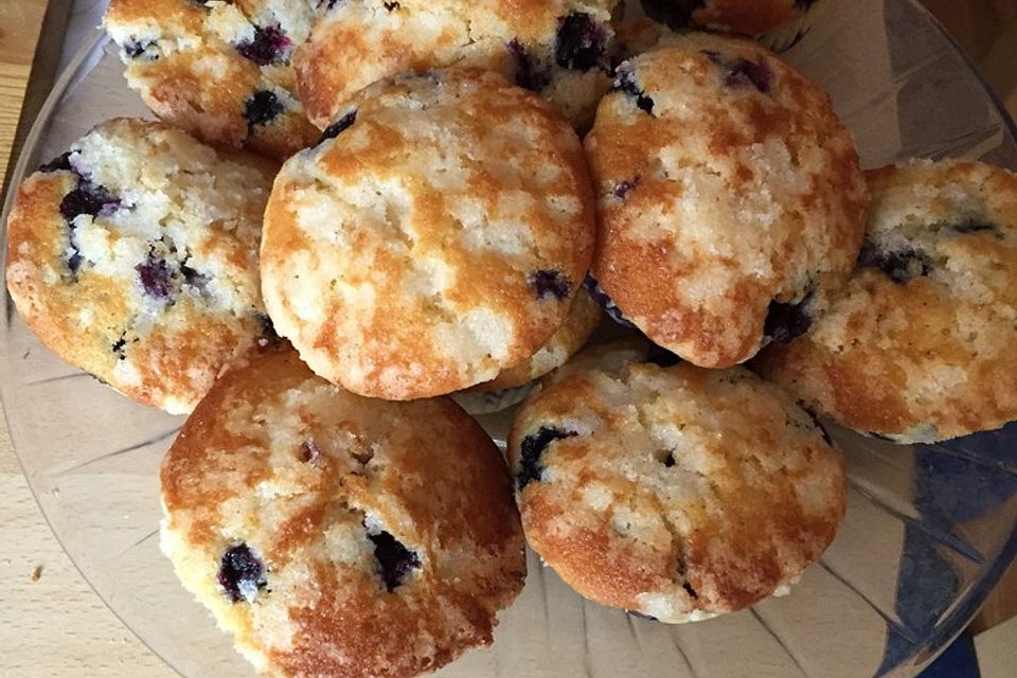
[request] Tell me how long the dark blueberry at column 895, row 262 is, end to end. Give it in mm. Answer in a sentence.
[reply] Along its longest axis, the dark blueberry at column 895, row 262 measures 16 mm.
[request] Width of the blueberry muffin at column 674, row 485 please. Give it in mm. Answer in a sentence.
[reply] The span of the blueberry muffin at column 674, row 485 from edge to edge is 71 mm.
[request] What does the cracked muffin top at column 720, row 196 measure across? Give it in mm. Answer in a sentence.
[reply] The estimated width of the cracked muffin top at column 720, row 196 is 69 mm.
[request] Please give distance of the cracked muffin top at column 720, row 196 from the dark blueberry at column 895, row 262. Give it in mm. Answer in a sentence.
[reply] As the crow flies, the cracked muffin top at column 720, row 196 to the dark blueberry at column 895, row 262 is 49 mm.
